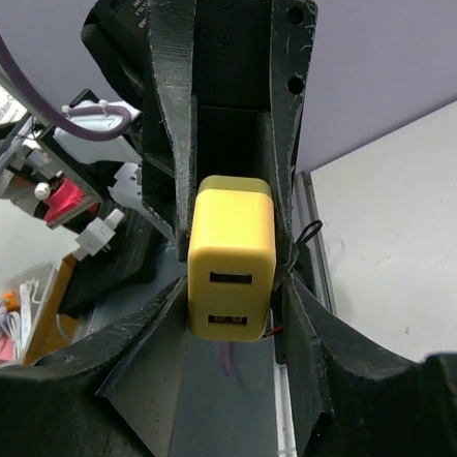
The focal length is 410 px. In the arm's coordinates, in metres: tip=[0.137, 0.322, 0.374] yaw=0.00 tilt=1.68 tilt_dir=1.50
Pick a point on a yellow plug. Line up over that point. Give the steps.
Yellow plug: pixel (232, 261)
Going straight down, the gripper lands at: (235, 284)
Offset right in the picture ≈ 0.014 m
Offset up in the picture ≈ -0.014 m (measured in the arm's xy plane; from this camera angle, the point appears above the landing spot)
Picture right, in the arm's axes = (cos(yaw), sin(yaw)) = (cos(0.00), sin(0.00)) = (1.000, 0.000)
Picture up, in the arm's axes = (-sin(yaw), cos(yaw)) = (0.000, 1.000)
Move = offset right × picture right + offset up × picture up = 0.014 × (1.000, 0.000) + (-0.014) × (0.000, 1.000) = (0.014, -0.014) m
Target = tip + move = (0.137, 0.322) + (0.014, -0.014) = (0.151, 0.308) m
Length of the move = √(0.014² + (-0.014)²) = 0.01980 m
Lined up already (within 0.02 m)? 0.01980 < 0.02, so yes
